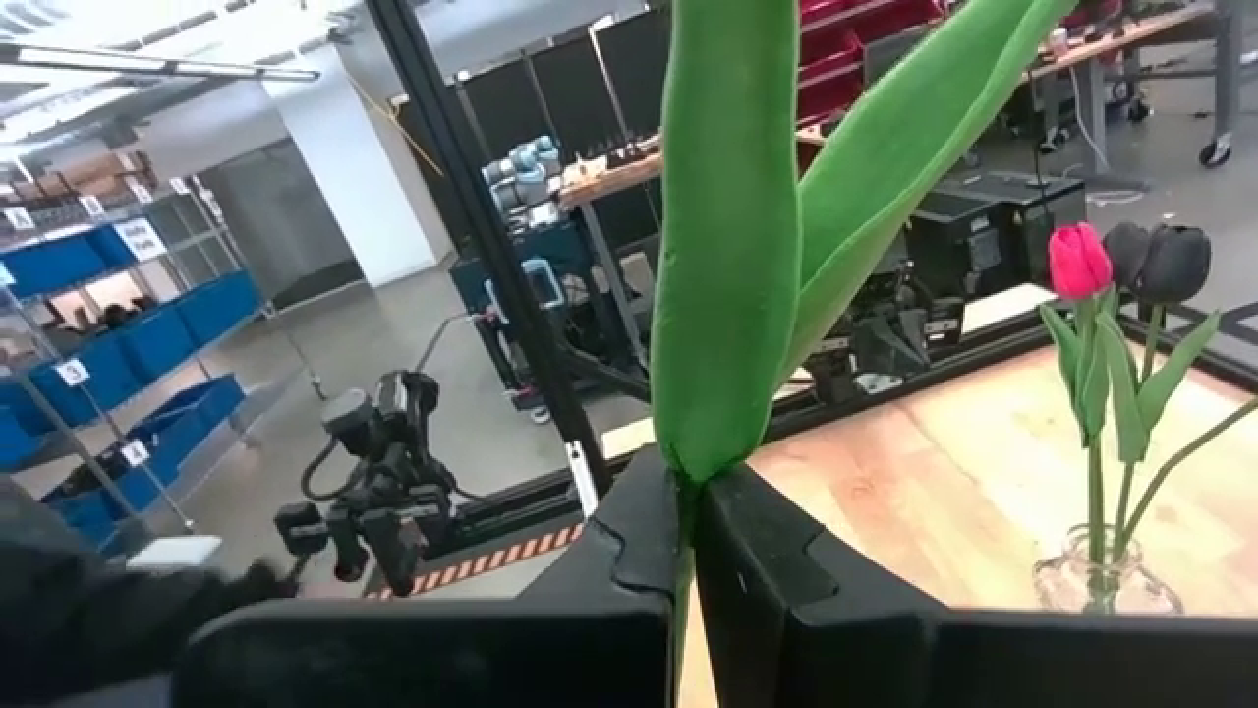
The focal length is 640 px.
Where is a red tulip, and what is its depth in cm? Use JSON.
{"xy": [1082, 268], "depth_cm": 39.6}
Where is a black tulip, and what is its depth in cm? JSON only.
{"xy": [1160, 258], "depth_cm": 35.8}
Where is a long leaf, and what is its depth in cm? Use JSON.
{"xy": [914, 120], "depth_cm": 11.1}
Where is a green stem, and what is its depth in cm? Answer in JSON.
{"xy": [1160, 311], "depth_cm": 37.2}
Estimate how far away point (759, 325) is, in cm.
9.1
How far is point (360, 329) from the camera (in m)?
5.419
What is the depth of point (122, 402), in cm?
303.7
